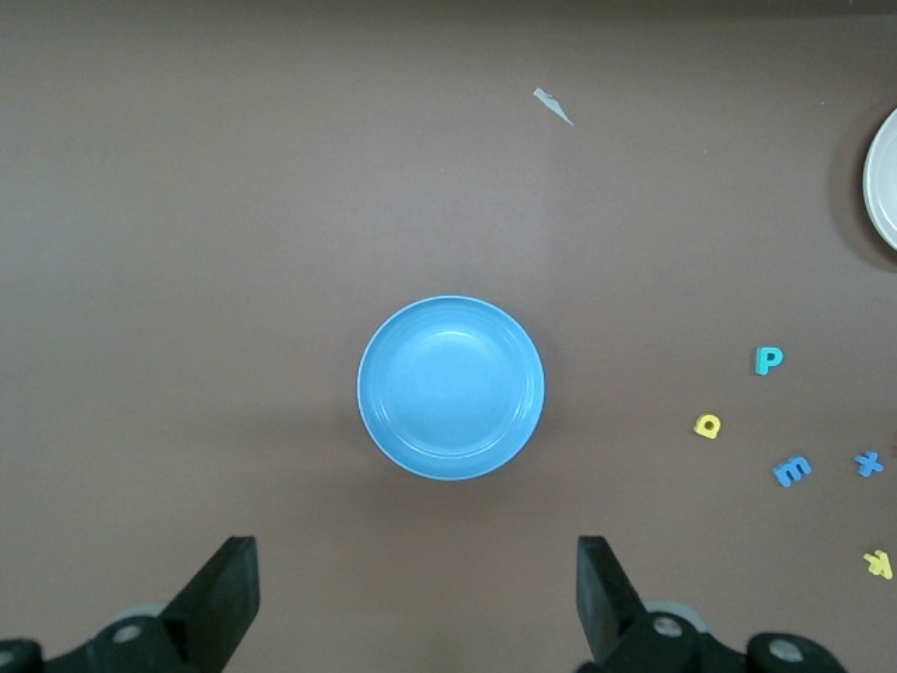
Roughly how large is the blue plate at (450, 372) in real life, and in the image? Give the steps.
Actual size ~ 19.5 cm
Edges: (358, 388), (543, 388)
Apparent size = 543 - 358 = 185 px
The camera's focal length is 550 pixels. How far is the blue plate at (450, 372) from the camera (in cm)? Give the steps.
Distance from the camera = focal length * actual size / apparent size = 550 * 19.5 / 185 = 58.0 cm
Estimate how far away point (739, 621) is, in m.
0.629
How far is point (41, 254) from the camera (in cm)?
57.6
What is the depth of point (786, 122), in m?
0.584
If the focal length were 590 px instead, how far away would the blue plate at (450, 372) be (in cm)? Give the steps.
Distance from the camera = focal length * actual size / apparent size = 590 * 19.5 / 185 = 62.2 cm
